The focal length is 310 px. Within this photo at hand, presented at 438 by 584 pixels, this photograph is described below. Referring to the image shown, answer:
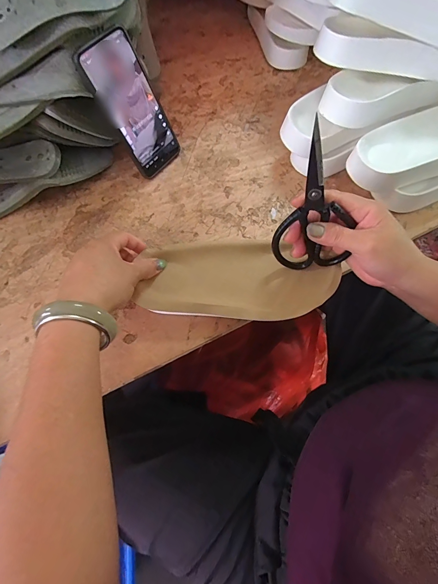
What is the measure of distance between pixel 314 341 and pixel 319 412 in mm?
565

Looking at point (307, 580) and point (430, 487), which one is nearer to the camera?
point (430, 487)

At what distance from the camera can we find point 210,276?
1.179 feet

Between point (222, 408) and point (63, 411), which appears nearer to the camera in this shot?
point (63, 411)

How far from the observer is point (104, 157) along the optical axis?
0.47 meters

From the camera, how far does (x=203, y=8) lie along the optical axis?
2.069 ft

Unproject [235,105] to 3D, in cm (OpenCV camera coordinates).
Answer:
(2.8, -31.8, 52.1)

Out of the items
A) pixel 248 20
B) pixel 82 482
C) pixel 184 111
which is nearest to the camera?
pixel 82 482

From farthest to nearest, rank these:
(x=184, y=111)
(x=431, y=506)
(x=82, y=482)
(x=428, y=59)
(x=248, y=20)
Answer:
(x=248, y=20), (x=184, y=111), (x=428, y=59), (x=82, y=482), (x=431, y=506)

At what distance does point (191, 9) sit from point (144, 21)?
272 mm

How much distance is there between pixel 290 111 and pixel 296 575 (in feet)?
1.78

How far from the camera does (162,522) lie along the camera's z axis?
1.353 feet

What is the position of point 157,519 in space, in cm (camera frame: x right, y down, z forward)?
(-8.4, 30.9, 41.6)

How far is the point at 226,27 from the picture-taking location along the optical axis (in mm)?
607

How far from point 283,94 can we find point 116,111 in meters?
0.30

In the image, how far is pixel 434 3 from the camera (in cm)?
34.1

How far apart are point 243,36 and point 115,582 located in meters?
0.80

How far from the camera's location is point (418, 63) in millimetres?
391

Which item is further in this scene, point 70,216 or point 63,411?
point 70,216

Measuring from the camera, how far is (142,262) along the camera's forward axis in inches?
14.00

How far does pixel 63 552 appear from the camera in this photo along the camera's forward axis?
17.2cm

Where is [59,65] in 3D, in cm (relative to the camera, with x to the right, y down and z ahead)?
(-18.8, -26.8, 36.2)

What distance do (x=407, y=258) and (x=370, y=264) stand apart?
3.4 cm
